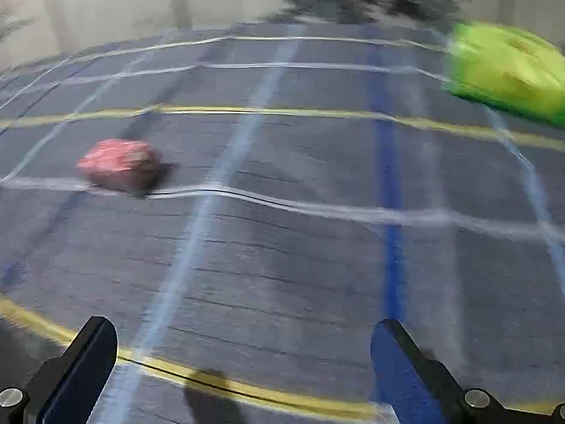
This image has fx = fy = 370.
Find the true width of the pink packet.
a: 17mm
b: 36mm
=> b
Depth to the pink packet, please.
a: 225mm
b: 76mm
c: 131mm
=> a
